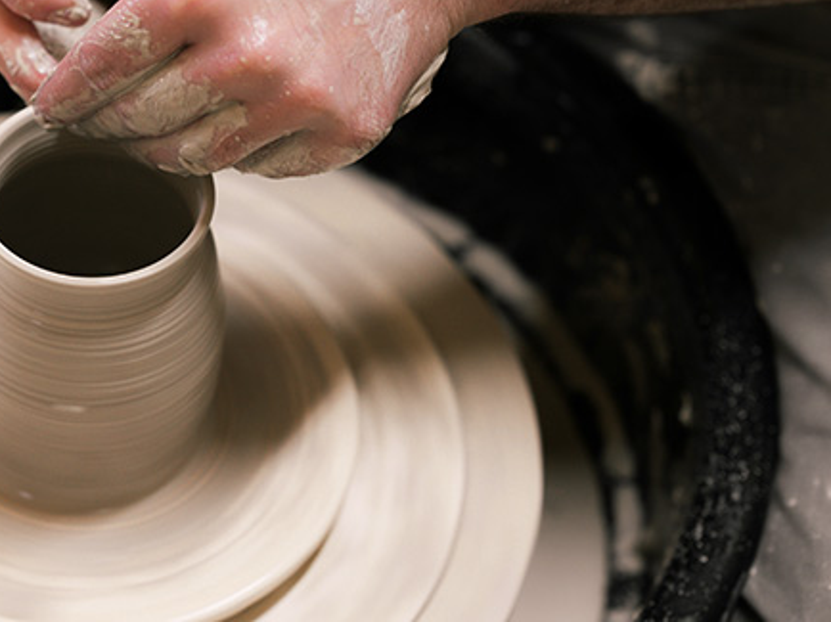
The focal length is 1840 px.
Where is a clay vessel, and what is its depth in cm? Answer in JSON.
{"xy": [79, 318], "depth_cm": 60.1}
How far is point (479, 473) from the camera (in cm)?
69.7
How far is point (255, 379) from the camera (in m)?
0.704
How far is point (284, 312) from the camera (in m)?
0.725
